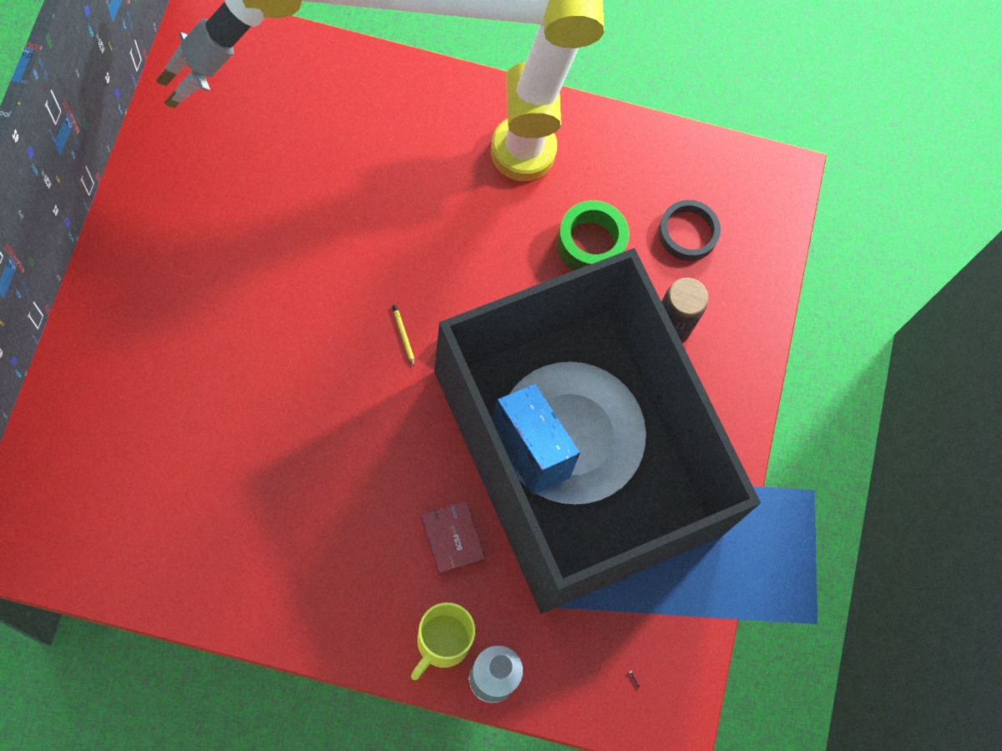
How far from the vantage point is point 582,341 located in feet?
7.00

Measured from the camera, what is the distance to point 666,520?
205.5cm

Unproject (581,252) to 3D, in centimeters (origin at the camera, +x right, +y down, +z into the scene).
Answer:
(12.4, -19.0, 213.1)

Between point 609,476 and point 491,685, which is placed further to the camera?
point 609,476

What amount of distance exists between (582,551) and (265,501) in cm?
47.0

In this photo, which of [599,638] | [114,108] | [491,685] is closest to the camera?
[491,685]

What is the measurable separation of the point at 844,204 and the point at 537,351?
3.754 feet

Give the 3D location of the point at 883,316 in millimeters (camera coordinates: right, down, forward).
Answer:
(804, -124, 2901)

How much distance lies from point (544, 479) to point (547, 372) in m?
0.19

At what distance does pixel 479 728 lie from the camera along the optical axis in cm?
257.5

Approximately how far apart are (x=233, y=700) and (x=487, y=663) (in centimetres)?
89.1

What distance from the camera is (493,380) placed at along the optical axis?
2.10m

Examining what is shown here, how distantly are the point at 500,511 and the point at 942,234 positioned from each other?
1.45m

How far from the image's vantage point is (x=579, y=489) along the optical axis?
6.715 ft

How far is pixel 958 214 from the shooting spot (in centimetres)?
299.0

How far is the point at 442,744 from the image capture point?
8.402 ft

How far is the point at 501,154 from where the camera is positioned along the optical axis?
2.19m

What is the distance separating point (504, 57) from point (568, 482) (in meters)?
1.30

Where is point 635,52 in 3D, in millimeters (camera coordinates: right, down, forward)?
(297, -716, 3053)

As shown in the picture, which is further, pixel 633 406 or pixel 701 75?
pixel 701 75

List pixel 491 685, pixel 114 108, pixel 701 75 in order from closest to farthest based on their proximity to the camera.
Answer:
pixel 491 685 → pixel 114 108 → pixel 701 75

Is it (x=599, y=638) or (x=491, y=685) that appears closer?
(x=491, y=685)

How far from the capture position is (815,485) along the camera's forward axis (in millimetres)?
2774
